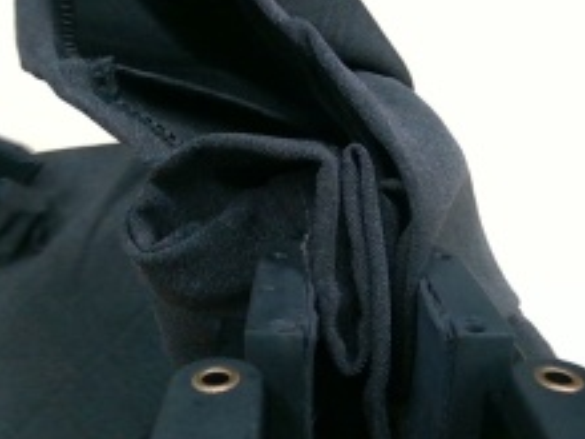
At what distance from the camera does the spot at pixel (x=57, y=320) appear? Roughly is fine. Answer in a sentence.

The spot at pixel (x=57, y=320) lies at roughly 25 centimetres from the camera.

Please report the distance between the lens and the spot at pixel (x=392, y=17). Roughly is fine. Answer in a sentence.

In camera coordinates, the spot at pixel (x=392, y=17) has a depth of 39 centimetres.

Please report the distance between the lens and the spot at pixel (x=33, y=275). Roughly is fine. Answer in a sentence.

The spot at pixel (x=33, y=275) sits 26 centimetres from the camera.

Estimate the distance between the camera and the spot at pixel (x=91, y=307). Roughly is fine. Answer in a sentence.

Along the camera's viewing axis, the spot at pixel (x=91, y=307) is 25 centimetres out.

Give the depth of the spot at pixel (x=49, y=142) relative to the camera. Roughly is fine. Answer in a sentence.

Seen from the camera, the spot at pixel (x=49, y=142) lies at a depth of 32 centimetres.

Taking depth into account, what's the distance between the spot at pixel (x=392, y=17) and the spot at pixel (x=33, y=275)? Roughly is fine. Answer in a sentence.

From the spot at pixel (x=392, y=17) to the spot at pixel (x=33, y=275) it is 28 centimetres.

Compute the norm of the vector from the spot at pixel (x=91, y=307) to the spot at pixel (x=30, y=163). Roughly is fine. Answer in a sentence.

A string stretched from the spot at pixel (x=91, y=307) to the spot at pixel (x=30, y=163) would measure 7 centimetres.

